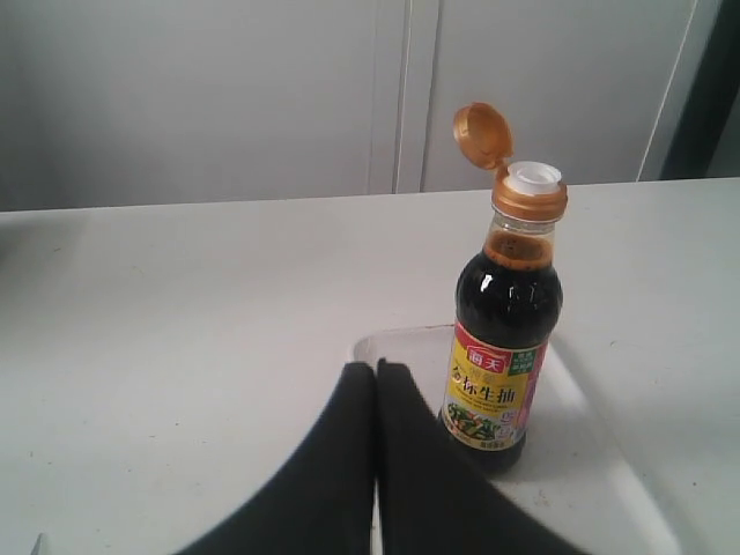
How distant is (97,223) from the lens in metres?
0.72

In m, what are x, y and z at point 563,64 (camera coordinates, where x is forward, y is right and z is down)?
(1.141, 0.389, -0.373)

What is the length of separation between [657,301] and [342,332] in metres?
0.35

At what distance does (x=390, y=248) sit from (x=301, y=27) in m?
0.53

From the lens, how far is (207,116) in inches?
42.54

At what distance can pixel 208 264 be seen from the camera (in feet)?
2.14

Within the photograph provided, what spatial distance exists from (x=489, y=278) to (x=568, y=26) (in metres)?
0.93

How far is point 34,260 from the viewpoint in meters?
0.64

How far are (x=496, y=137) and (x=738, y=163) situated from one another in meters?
1.24

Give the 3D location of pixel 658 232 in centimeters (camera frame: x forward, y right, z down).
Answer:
(76.1, 38.5, -2.5)

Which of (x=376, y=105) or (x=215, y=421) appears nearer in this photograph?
(x=215, y=421)

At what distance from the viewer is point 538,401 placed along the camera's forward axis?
49.4 centimetres

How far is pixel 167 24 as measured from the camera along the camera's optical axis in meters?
0.98

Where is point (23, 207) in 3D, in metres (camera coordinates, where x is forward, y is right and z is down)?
(1.117, -0.669, -0.086)

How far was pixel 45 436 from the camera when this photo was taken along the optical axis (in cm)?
44.4

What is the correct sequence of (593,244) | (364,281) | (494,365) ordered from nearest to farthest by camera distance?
(494,365), (364,281), (593,244)

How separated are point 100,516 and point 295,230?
0.40 m

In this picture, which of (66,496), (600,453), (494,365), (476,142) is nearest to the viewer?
(476,142)

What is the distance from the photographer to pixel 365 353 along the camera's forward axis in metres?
0.53

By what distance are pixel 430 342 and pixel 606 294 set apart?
0.23 m

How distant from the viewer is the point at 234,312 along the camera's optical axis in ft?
1.91

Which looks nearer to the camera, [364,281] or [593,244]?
[364,281]

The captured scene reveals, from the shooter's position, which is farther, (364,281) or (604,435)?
(364,281)
